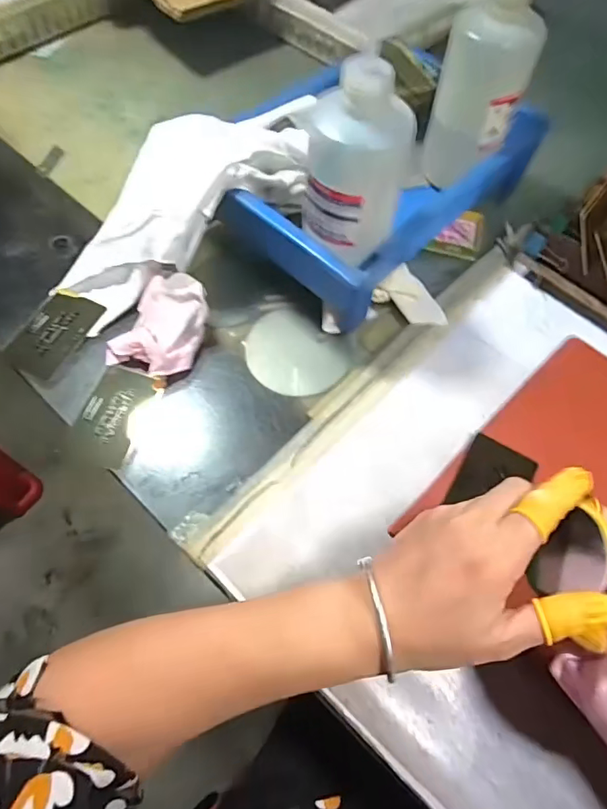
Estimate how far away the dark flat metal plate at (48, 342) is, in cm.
44.0
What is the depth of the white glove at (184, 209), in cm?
43.8
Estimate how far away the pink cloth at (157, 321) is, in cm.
43.0
